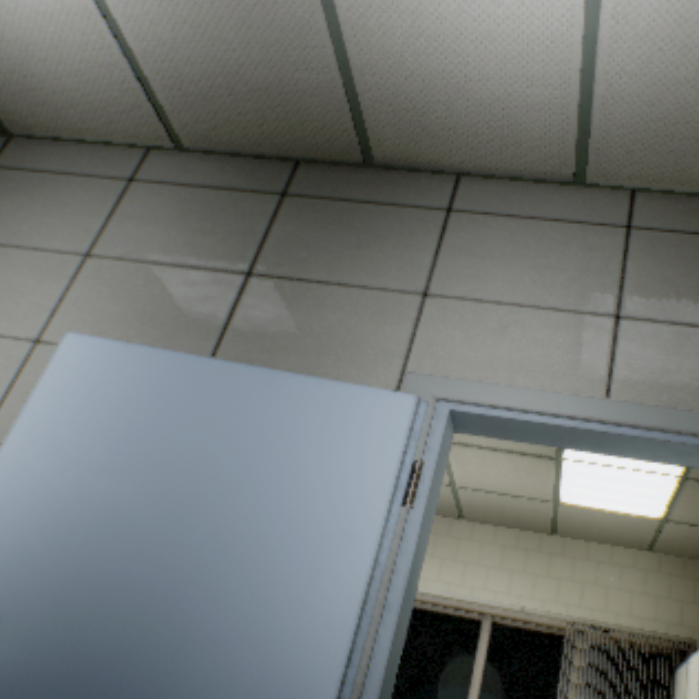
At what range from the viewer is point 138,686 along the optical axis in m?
2.26

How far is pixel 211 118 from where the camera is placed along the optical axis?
3.59 m

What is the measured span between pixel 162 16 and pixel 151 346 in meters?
1.35

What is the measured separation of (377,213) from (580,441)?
1441 millimetres

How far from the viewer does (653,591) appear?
663 centimetres

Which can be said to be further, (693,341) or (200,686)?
(693,341)

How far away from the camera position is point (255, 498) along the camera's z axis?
2.54 meters

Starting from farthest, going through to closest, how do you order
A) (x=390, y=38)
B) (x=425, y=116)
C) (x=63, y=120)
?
(x=63, y=120) → (x=425, y=116) → (x=390, y=38)

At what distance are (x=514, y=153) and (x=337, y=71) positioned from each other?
82cm

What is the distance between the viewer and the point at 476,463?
6129 mm

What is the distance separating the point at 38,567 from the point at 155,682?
0.59 m

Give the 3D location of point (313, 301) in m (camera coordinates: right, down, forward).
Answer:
(-0.13, -0.19, 3.16)

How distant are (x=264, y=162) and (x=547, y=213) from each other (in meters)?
1.44

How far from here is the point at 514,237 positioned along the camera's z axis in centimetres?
311

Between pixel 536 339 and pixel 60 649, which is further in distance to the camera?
pixel 536 339

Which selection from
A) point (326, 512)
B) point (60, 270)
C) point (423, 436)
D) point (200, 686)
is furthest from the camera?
point (60, 270)

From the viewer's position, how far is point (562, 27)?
8.52ft

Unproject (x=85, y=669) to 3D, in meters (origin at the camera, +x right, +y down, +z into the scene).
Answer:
(-0.80, 1.01, 2.32)

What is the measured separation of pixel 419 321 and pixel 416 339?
0.09 metres

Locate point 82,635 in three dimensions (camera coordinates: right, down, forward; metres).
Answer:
(-0.82, 0.92, 2.37)

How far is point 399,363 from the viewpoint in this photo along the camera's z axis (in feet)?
9.45

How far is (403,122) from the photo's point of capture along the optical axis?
3219 mm

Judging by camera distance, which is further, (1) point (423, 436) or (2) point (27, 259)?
(2) point (27, 259)
